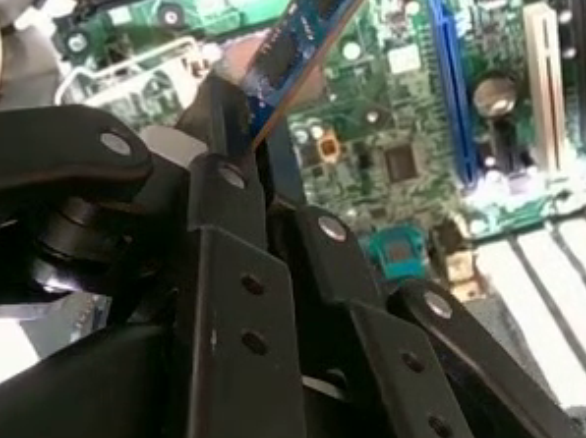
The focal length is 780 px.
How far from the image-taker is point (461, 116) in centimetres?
36.7

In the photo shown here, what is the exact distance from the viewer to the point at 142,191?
4.33 inches

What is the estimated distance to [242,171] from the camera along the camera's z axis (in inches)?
4.97

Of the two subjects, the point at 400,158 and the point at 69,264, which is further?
the point at 400,158

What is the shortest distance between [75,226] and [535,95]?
30.2 cm

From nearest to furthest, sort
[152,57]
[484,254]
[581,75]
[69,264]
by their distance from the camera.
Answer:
1. [69,264]
2. [152,57]
3. [581,75]
4. [484,254]

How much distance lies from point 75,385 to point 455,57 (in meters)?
0.300

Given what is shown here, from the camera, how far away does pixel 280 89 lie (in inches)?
5.75

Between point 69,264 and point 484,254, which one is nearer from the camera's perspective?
point 69,264

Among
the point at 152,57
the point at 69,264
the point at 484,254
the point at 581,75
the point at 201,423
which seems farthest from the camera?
the point at 484,254

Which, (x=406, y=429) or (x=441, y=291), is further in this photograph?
(x=441, y=291)

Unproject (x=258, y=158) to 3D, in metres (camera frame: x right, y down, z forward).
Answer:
(-0.006, -0.011, 0.141)

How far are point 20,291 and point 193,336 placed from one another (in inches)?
1.42

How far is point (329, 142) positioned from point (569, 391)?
14.6 centimetres

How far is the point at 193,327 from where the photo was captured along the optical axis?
8.2 cm

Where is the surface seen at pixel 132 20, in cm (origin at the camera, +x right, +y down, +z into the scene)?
(-7.0, -8.7, 32.9)

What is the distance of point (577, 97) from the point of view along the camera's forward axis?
0.376 meters

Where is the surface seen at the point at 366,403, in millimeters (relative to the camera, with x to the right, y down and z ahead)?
(8, 20, 89)

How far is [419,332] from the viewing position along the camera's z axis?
10.3cm

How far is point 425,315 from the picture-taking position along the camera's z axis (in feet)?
0.384

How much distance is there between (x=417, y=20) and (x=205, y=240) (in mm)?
273

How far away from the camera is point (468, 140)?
1.229ft
